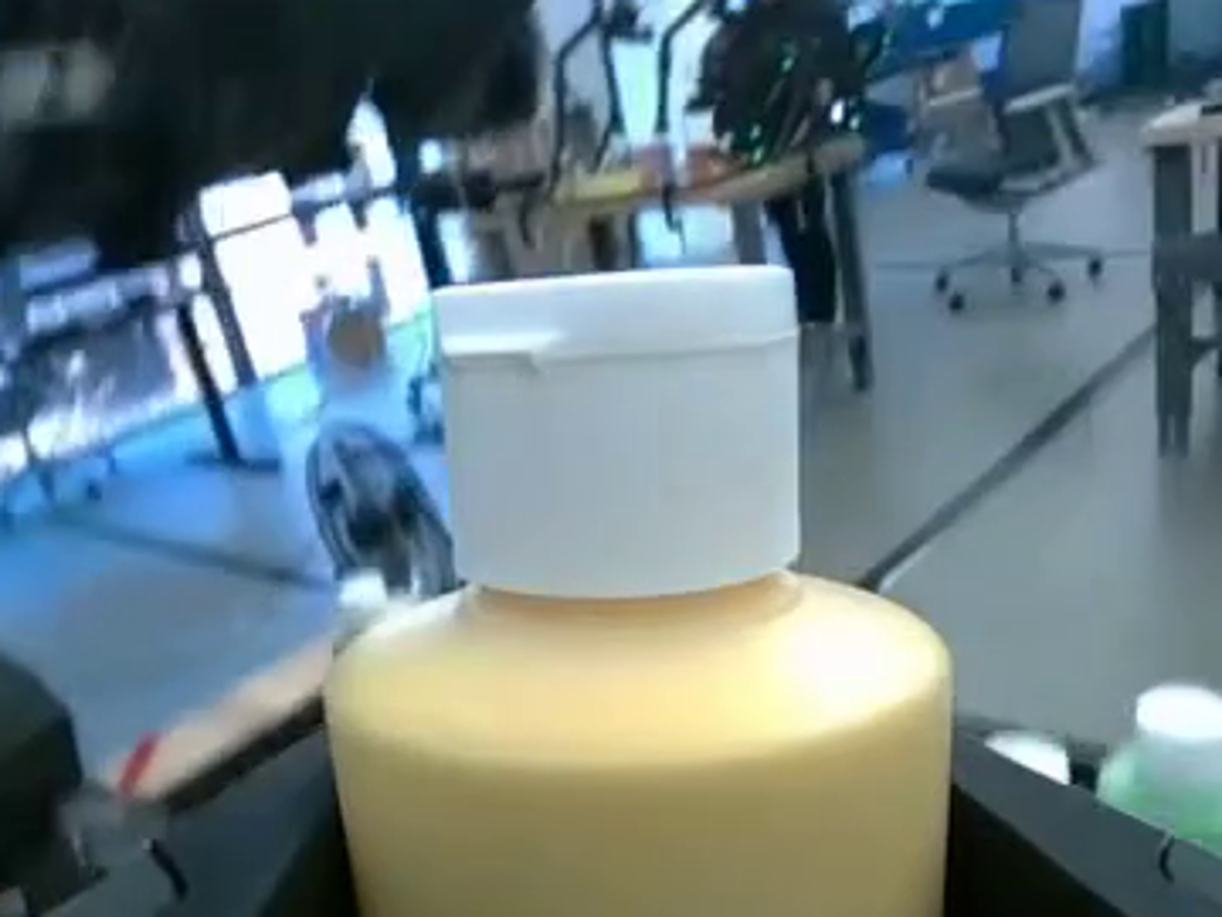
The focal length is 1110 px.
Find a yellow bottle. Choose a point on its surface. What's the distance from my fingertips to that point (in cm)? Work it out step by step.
Where the fingertips would meet: at (651, 762), depth ≈ 10.9 cm
Yellow bottle: at (646, 833), depth ≈ 6.8 cm
Ahead = object depth - fingertip depth = 6.8 - 10.9 = -4.1 cm
Right of the fingertips ≈ -0.4 cm
Down from the fingertips ≈ -0.3 cm
Distance = sqrt(ahead^2 + right^2 + down^2) = sqrt((-4.1)^2 + (-0.4)^2 + (-0.3)^2) = 4.1 cm
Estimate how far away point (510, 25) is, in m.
0.297
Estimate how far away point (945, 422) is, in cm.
348.6
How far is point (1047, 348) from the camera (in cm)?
387.8
